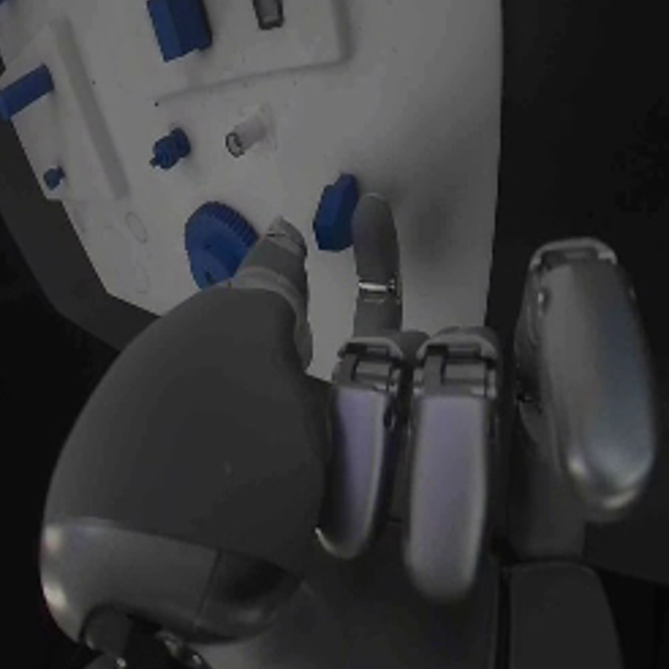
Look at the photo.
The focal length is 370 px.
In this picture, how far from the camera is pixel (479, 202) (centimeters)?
Relative to the camera, pixel (479, 202) sits at a depth of 12.8 cm.

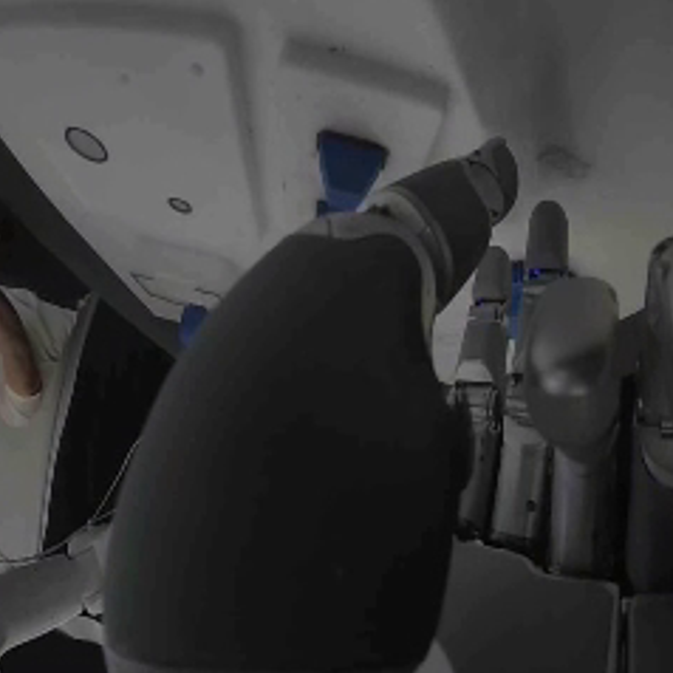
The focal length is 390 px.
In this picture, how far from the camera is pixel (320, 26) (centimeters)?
Relative to the camera, pixel (320, 26) sits at a depth of 9.6 cm.

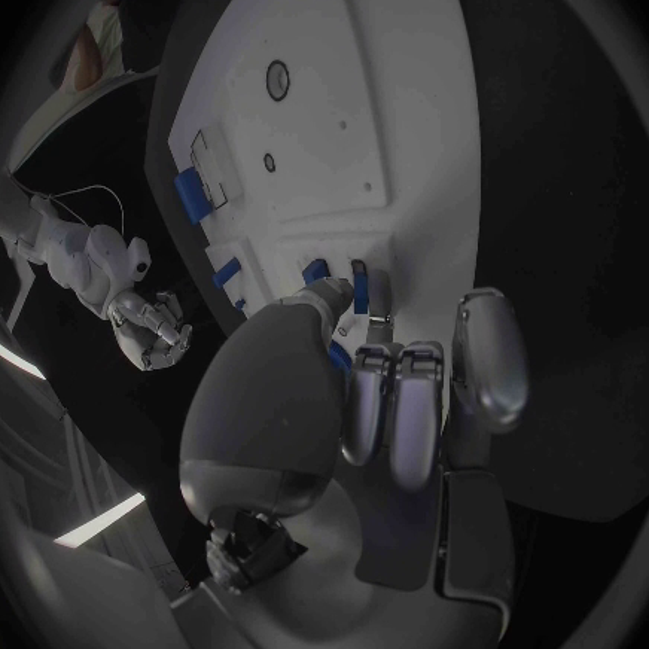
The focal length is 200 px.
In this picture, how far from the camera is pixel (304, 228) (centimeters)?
Relative to the camera, pixel (304, 228) sits at a depth of 16.3 cm.

